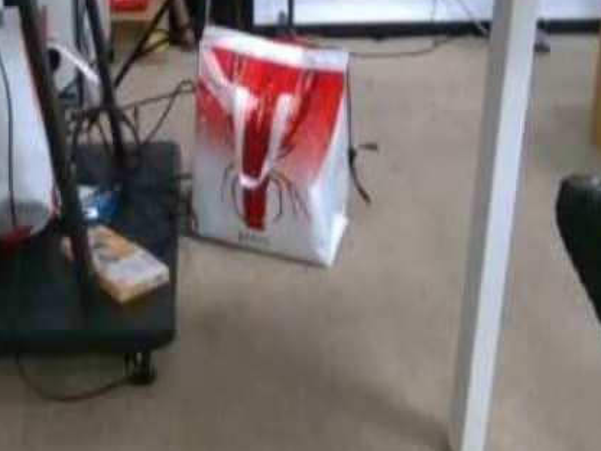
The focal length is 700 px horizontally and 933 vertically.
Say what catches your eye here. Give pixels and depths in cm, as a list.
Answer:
- red-and-white lobster-print bag (272,143): 128.6 cm

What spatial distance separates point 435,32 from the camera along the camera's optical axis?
305.8 cm

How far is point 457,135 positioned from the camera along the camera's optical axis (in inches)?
79.36

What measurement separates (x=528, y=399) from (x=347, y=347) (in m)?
0.264

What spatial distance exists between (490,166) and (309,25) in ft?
7.378

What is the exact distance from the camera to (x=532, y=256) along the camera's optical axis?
56.35 inches

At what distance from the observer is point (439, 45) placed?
293.0 centimetres

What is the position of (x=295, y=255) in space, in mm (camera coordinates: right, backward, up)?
(-13, -1364, -42)

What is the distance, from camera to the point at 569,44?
9.819 feet

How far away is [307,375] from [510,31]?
1.641ft

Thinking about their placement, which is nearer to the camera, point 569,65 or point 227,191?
point 227,191

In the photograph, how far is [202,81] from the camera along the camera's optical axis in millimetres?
1325

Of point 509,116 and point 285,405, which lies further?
point 285,405

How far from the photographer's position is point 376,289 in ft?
4.262

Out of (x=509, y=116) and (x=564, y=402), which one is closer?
(x=509, y=116)

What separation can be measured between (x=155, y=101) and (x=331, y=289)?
1044 millimetres

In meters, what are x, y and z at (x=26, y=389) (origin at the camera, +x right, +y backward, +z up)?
(-0.400, -0.999, -0.181)

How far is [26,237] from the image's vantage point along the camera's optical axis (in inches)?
46.16
